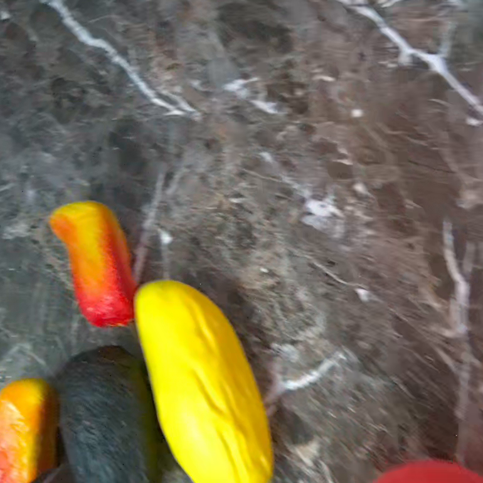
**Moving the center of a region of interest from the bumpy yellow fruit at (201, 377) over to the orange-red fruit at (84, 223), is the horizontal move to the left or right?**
Left

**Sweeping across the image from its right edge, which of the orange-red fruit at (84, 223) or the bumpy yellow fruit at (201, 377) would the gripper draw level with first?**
The bumpy yellow fruit

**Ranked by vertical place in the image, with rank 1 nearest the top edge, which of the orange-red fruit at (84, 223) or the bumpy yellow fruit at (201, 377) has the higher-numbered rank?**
The bumpy yellow fruit

